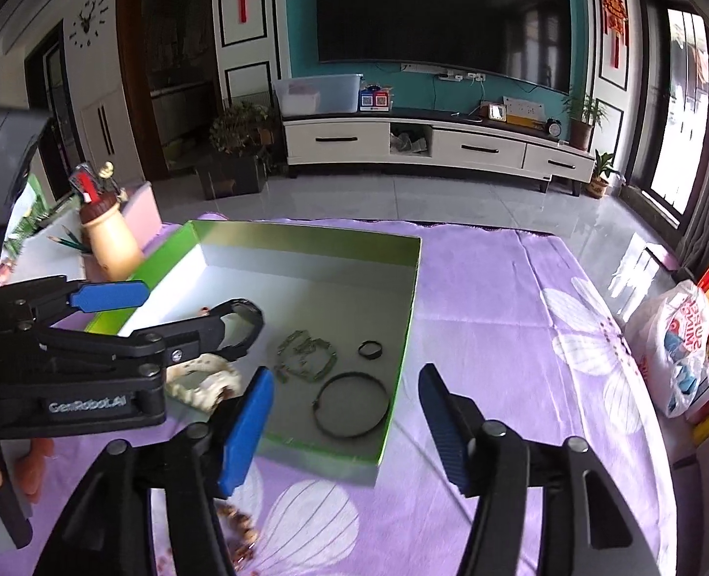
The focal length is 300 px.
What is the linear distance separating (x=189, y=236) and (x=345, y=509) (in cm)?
33.4

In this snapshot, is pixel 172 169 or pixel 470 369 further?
pixel 172 169

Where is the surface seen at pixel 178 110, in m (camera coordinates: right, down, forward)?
(-1.859, -1.910, 2.398)

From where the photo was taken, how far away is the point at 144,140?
6.136ft

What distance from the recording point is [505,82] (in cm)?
143.5

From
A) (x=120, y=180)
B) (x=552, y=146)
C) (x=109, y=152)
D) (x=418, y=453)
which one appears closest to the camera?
(x=418, y=453)

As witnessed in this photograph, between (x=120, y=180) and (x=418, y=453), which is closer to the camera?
(x=418, y=453)

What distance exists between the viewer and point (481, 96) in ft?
5.031

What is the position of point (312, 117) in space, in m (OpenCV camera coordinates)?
(-0.231, -0.953, 1.480)

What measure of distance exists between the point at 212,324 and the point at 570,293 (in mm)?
394

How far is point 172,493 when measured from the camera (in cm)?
4.5

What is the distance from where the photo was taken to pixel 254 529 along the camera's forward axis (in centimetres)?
14.9

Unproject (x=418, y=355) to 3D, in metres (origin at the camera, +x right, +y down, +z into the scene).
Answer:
(0.058, 0.060, 0.264)

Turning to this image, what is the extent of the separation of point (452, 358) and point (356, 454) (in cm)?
12.3

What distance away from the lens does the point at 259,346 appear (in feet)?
0.893

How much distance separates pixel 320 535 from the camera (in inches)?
5.92

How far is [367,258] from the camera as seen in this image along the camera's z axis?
0.986 feet

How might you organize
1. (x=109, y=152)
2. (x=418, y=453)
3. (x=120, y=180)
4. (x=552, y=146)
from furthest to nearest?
(x=120, y=180), (x=109, y=152), (x=552, y=146), (x=418, y=453)

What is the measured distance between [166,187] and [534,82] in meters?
2.773

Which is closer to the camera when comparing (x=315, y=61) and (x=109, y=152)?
(x=315, y=61)

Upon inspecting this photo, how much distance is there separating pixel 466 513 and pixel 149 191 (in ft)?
1.971

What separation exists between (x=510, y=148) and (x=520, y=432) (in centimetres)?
178.5

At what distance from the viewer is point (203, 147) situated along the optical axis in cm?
265.1
